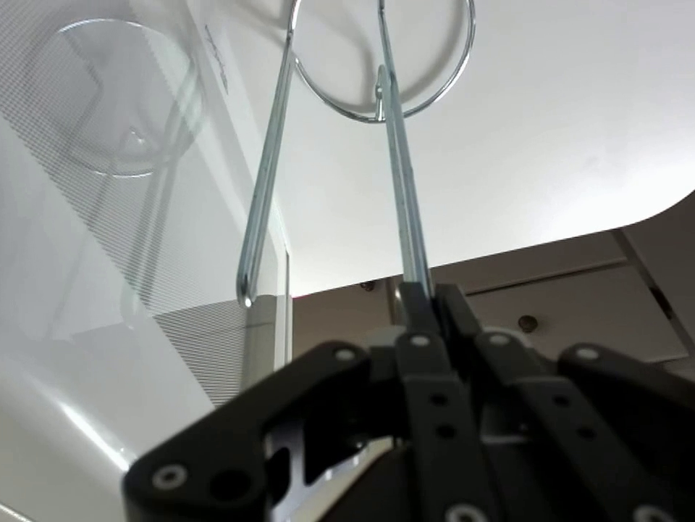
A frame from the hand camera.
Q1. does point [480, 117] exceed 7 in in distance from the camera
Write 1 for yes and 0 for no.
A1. 1

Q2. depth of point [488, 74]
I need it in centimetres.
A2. The camera is 39.0 cm from point [488, 74].

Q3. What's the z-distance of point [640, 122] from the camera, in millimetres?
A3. About 425 mm.

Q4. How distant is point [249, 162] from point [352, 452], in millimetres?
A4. 297 mm or so.

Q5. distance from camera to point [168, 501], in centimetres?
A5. 7.9 cm, roughly.

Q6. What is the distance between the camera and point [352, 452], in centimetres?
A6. It's about 12.2 cm away.

